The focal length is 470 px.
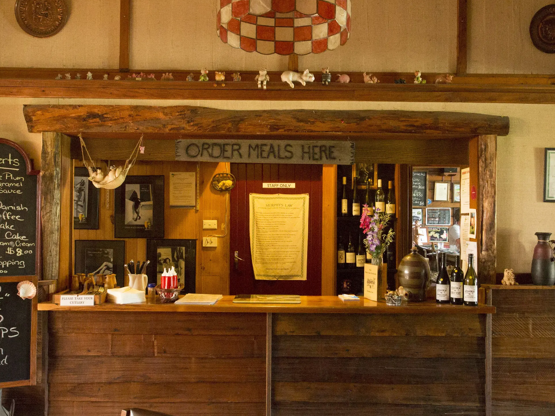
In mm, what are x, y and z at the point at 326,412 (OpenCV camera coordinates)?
(347, 1444, 3315)

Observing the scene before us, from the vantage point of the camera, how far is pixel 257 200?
17.1 ft

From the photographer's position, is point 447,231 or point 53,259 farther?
point 447,231

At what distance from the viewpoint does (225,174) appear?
520cm

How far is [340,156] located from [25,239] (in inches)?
94.0

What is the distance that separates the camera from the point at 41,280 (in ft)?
11.5

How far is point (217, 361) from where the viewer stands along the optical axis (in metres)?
3.34

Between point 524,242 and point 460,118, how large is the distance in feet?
3.49

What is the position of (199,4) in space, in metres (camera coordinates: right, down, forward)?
(-0.60, -1.58, 3.63)

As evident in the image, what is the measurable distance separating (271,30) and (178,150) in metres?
2.01

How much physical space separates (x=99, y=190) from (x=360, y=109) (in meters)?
3.15

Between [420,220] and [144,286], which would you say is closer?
[144,286]

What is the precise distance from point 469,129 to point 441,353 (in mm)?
1654

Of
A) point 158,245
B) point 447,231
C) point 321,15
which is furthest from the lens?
point 447,231

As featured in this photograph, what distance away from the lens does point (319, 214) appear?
17.3ft

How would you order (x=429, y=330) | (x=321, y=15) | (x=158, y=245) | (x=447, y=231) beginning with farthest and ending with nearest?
(x=447, y=231), (x=158, y=245), (x=429, y=330), (x=321, y=15)

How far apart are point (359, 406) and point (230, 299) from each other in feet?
3.95

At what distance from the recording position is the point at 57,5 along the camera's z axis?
3617 millimetres

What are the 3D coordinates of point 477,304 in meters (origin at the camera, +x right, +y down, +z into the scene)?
(1.43, 0.69, 3.31)

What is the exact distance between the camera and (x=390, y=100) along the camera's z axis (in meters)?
3.51

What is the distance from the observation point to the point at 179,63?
3.63 meters

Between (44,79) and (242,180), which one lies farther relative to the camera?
(242,180)

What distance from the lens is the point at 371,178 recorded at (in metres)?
5.18
